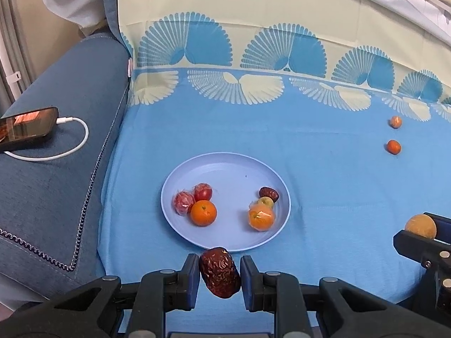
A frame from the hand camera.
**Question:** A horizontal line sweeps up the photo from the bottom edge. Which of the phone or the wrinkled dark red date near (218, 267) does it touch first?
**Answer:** the wrinkled dark red date

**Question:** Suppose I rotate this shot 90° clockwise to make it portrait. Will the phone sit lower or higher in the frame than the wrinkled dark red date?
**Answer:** higher

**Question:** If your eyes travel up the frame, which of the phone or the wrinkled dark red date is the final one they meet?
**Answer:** the phone

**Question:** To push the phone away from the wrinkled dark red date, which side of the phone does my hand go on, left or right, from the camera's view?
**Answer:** right

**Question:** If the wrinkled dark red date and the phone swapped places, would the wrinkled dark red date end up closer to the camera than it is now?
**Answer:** no

